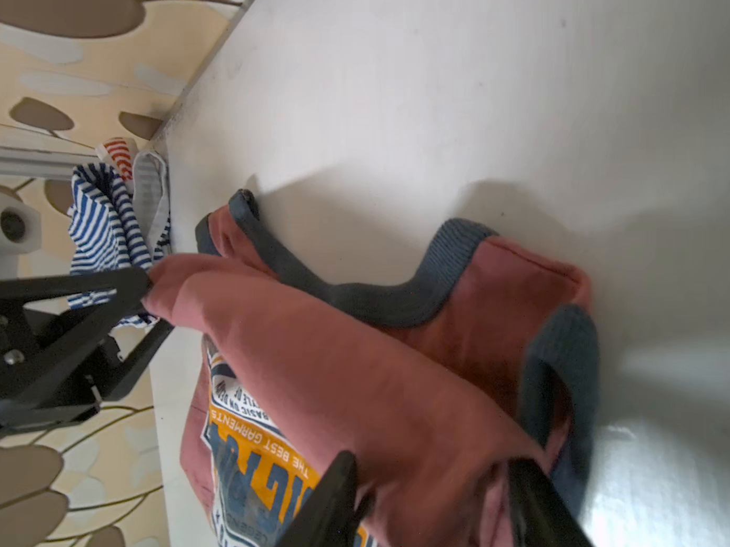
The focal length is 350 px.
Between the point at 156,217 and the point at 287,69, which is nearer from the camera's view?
the point at 287,69

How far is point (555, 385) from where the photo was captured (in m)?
0.089

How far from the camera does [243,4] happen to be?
284mm

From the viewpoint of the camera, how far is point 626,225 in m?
0.082

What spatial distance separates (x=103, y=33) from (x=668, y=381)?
439 millimetres

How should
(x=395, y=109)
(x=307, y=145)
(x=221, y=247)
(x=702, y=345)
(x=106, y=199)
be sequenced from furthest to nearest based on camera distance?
(x=106, y=199) → (x=221, y=247) → (x=307, y=145) → (x=395, y=109) → (x=702, y=345)

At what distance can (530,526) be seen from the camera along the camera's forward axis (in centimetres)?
6.3

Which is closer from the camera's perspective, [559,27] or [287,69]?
[559,27]

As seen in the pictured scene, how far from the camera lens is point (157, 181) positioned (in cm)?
46.3

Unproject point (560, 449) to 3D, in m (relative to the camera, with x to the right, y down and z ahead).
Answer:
(0.056, 0.047, 0.092)

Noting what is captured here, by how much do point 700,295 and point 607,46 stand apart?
6.4cm

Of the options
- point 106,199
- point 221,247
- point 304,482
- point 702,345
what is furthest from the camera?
point 106,199

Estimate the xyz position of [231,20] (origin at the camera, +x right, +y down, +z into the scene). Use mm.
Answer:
(-104, -191, 307)

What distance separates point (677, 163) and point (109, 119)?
0.596 meters

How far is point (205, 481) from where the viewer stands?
0.257 m

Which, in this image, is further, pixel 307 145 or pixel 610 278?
pixel 307 145

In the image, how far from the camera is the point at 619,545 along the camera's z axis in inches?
3.55

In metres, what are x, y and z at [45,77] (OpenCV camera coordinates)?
(-0.304, -0.179, 0.409)

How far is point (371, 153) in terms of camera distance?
0.527ft

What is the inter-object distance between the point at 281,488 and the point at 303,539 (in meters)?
0.132

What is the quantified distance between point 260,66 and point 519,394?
0.237 meters

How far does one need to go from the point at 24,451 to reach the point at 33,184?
0.390 metres

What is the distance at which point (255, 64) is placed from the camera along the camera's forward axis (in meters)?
0.244
